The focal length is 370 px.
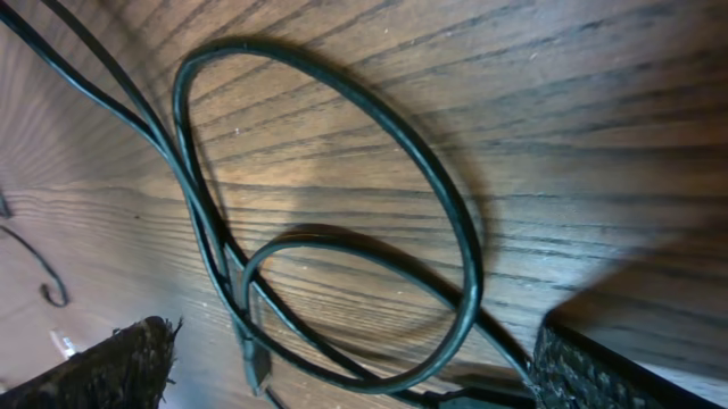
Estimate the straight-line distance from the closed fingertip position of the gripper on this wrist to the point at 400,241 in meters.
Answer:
0.03

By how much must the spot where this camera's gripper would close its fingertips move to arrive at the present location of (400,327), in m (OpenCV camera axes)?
(0.014, 0.008, 0.032)

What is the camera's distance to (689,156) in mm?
62

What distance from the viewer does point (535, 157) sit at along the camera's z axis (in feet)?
0.25

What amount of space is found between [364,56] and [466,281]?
2.44 inches

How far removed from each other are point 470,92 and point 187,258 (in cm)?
17.8

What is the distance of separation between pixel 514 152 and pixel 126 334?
0.09 meters

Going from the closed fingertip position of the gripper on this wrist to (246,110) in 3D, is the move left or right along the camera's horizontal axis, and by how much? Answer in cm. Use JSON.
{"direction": "left", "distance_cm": 3.6}

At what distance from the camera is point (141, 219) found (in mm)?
210

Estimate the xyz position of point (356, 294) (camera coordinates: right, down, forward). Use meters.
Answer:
(-0.001, 0.033, 0.132)

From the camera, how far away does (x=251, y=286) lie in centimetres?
17.1

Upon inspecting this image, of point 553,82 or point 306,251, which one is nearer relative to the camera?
point 553,82

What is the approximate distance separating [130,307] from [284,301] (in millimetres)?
237

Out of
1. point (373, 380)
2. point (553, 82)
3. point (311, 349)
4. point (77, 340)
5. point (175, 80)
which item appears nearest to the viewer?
point (553, 82)

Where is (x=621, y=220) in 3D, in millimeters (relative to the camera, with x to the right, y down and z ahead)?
(52, 4, 73)

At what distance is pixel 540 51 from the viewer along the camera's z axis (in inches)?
2.63

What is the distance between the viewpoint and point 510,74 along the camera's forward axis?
71 millimetres

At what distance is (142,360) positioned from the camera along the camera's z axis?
0.08 m

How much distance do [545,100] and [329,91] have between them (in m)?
0.05

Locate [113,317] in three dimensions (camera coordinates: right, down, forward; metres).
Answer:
(-0.260, 0.120, 0.383)

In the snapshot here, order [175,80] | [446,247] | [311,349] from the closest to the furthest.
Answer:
[446,247], [175,80], [311,349]

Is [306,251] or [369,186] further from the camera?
[306,251]

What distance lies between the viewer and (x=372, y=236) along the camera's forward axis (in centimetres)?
11.4

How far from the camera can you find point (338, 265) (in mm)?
130

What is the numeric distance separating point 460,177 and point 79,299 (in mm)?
522

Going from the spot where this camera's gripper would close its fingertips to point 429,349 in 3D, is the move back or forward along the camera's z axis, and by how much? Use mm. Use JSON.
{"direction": "forward", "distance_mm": 30}
